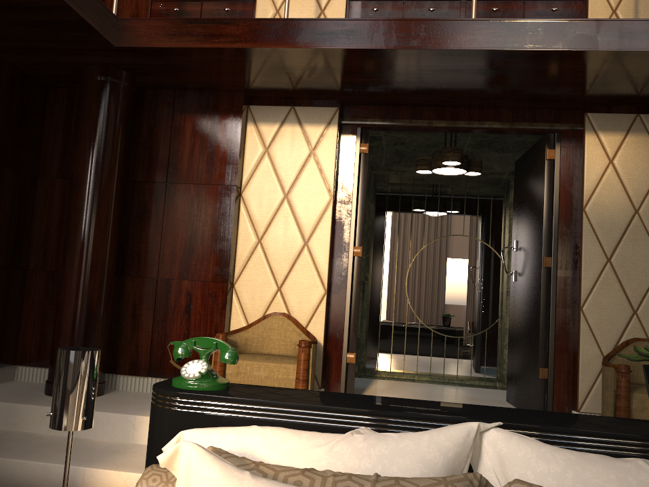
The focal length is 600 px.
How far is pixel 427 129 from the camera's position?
12.8ft

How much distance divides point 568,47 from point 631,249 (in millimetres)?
1287

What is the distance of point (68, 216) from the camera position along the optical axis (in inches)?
138

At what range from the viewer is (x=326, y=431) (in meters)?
1.43

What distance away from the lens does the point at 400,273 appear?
557 cm

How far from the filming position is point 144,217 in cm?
382

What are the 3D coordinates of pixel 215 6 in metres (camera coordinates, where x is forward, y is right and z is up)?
(4.07, -0.74, 1.61)

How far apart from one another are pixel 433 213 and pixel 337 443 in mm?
4549

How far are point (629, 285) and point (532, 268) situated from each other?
0.60 meters

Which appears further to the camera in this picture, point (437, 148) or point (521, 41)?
point (437, 148)

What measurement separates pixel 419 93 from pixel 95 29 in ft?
6.06

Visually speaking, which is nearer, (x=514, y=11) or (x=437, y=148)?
(x=514, y=11)

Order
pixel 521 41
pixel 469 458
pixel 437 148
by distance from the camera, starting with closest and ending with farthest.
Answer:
pixel 469 458 → pixel 521 41 → pixel 437 148

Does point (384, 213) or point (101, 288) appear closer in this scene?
point (101, 288)

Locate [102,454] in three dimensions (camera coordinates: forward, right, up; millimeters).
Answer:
(2782, -1027, -974)

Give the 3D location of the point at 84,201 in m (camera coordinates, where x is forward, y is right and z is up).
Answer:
(3.47, -1.39, 0.25)

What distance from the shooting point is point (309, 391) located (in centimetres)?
164

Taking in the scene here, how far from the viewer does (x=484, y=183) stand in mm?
5550

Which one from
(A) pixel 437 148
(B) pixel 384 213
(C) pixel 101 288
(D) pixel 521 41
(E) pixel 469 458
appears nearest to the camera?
(E) pixel 469 458

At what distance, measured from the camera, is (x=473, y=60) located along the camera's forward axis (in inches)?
123

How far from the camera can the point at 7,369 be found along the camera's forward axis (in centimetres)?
377

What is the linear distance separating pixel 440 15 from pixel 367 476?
3.47 m

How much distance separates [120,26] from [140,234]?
4.09 feet
